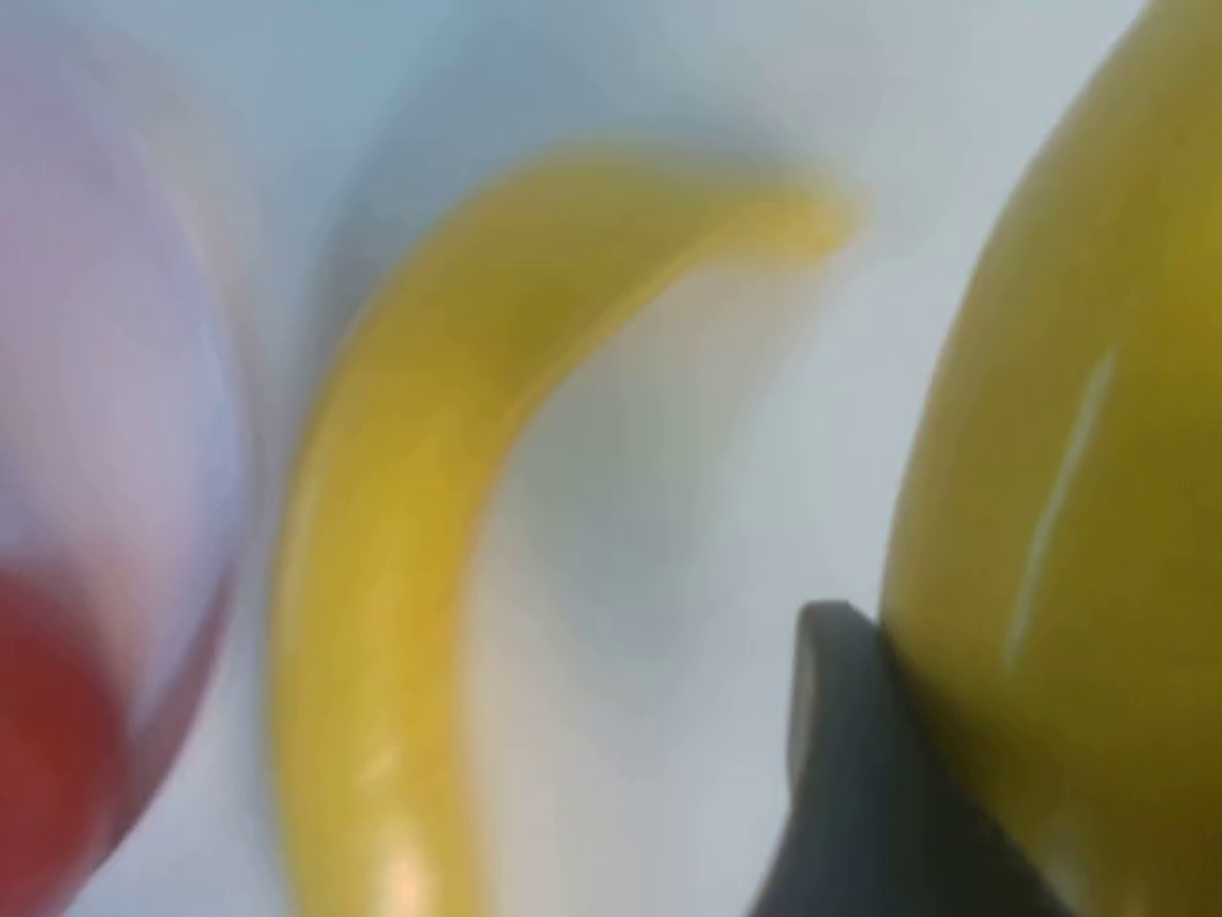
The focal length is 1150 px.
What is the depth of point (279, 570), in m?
0.203
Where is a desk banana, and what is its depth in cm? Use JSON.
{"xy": [411, 572], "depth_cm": 19.9}
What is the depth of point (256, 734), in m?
0.241
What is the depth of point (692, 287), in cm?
22.0
